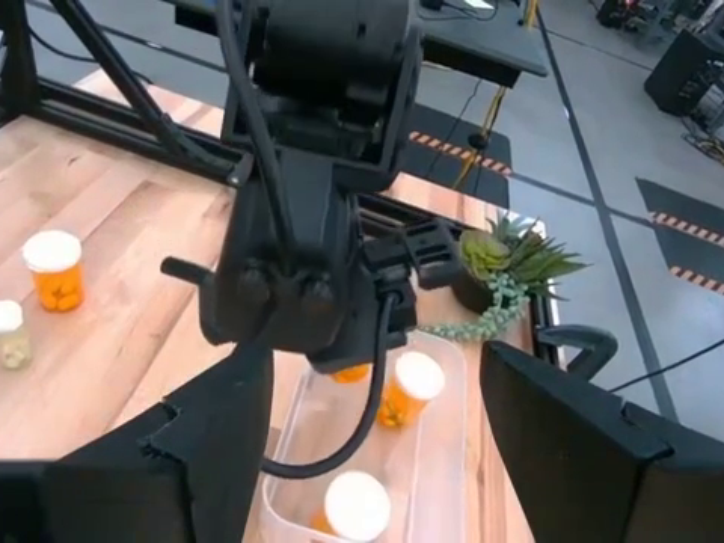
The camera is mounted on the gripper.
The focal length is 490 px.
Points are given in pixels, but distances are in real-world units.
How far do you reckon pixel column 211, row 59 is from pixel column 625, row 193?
Roughly 2564 millimeters
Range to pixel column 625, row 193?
Roughly 2932 millimeters
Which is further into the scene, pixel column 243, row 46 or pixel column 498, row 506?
Pixel column 498, row 506
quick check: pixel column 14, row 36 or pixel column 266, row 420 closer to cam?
Pixel column 266, row 420
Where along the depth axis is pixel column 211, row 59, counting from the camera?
Roughly 2869 millimeters
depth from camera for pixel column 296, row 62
Roughly 207 millimeters
